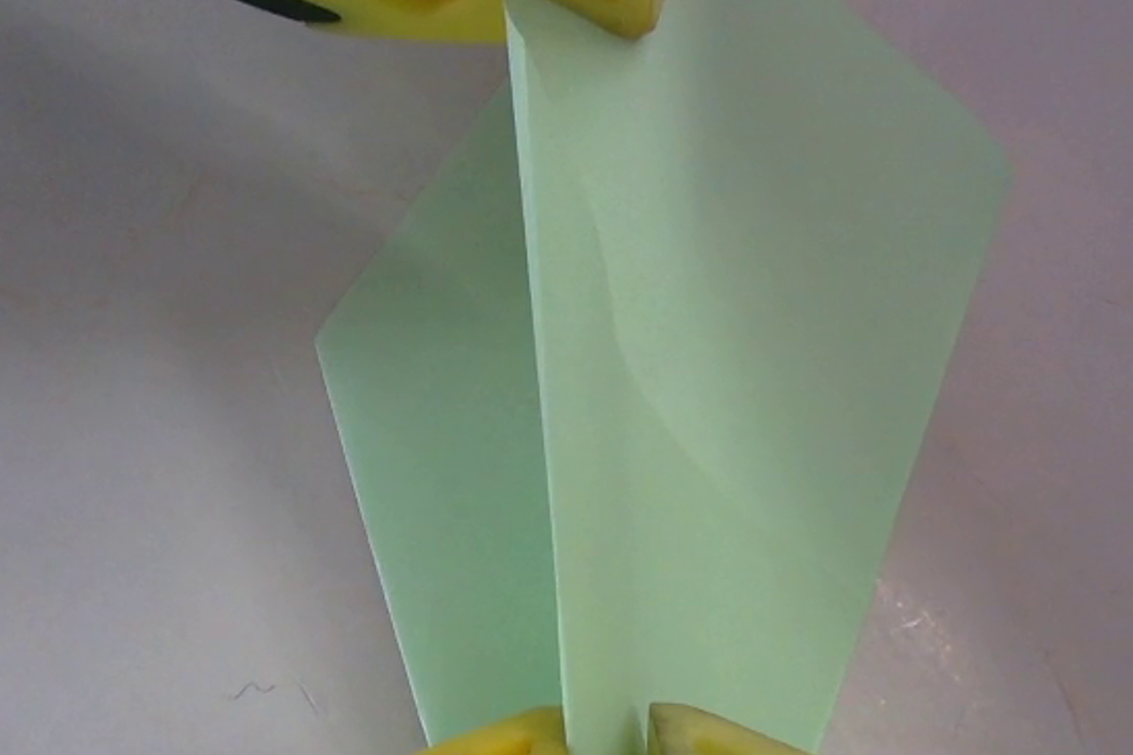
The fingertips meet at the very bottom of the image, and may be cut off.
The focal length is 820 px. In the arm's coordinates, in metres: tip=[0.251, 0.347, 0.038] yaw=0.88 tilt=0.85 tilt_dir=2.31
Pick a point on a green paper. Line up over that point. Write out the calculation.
Green paper: at (426, 352)
Spot straight below the gripper: (615, 747)
Error right in the image ~ -0.028 m
Error up in the image ~ 0.062 m
Image right, in the arm's axes = (cos(yaw), sin(yaw)) = (cos(0.88), sin(0.88)) = (0.637, 0.771)
Image up, in the arm's axes = (-sin(yaw), cos(yaw)) = (-0.771, 0.637)
Move = error right * image right + error up * image up = -0.028 * (0.637, 0.771) + 0.062 * (-0.771, 0.637) = (-0.066, 0.018) m
Goal = tip + move = (0.251, 0.347) + (-0.066, 0.018) = (0.185, 0.365) m
Length of the move = sqrt((-0.066)**2 + 0.018**2) = 0.068 m
Lined up before the move (within 0.02 m)? 0.068 >= 0.02, so no
